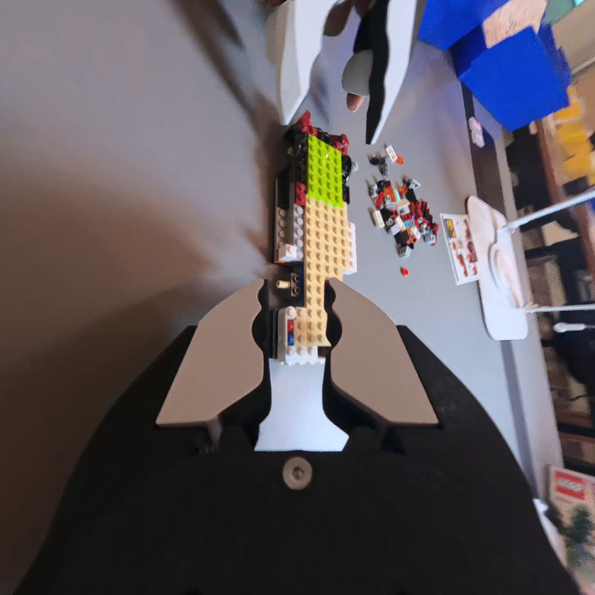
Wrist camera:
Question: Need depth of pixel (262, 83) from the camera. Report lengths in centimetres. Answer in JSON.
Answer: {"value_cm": 19.5}

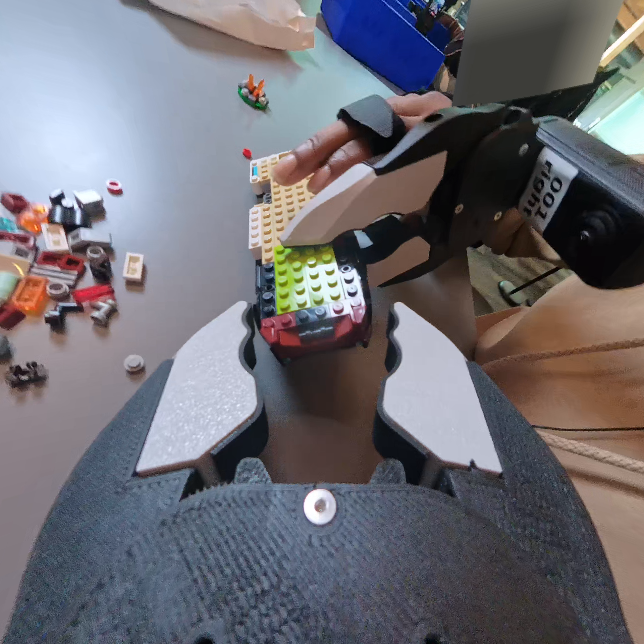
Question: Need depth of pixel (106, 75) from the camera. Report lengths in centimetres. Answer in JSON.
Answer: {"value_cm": 20.7}

